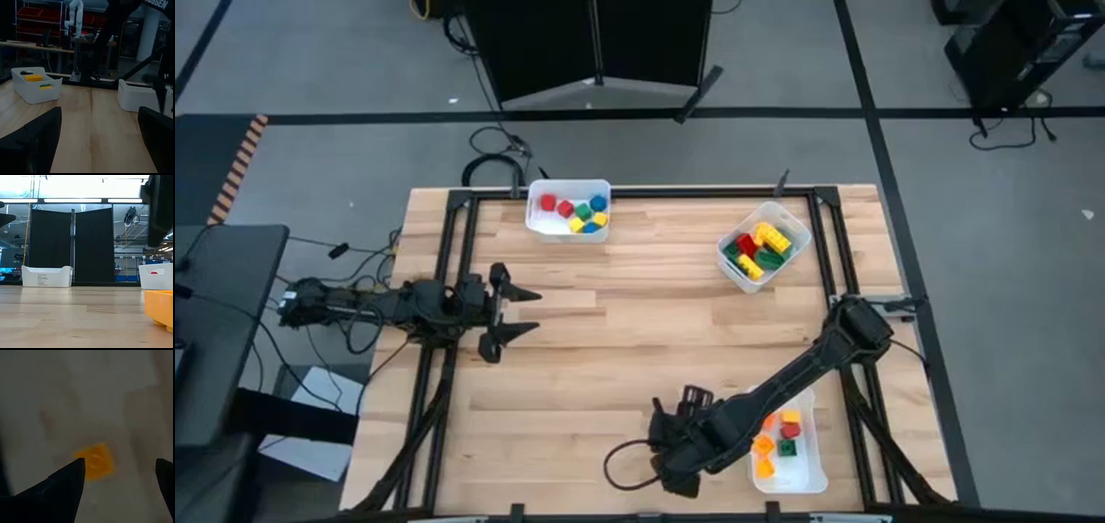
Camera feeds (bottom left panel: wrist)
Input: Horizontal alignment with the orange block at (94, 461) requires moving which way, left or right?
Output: Left, no doubt.
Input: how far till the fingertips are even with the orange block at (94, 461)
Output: 0.041 metres.
